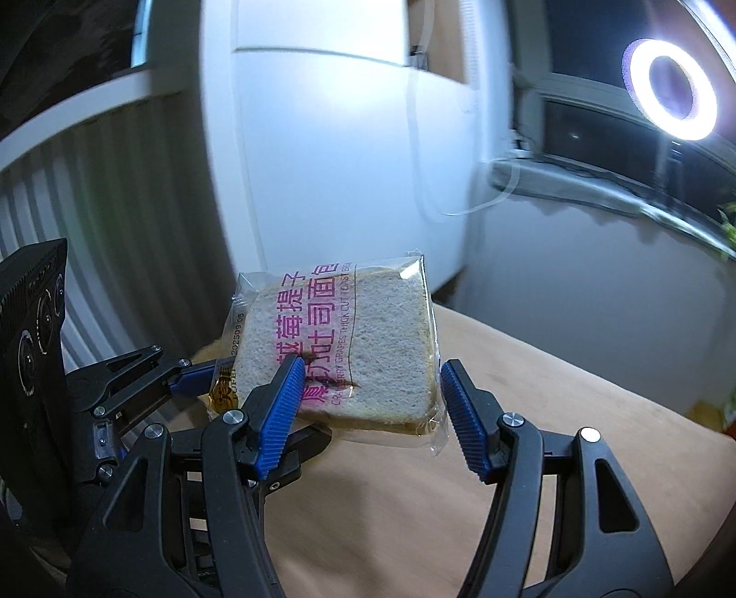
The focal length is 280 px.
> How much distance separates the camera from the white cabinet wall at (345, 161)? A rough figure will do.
approx. 372 mm
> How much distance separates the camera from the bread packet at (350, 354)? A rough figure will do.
approx. 118 mm
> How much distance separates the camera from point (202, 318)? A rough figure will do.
approx. 431 mm
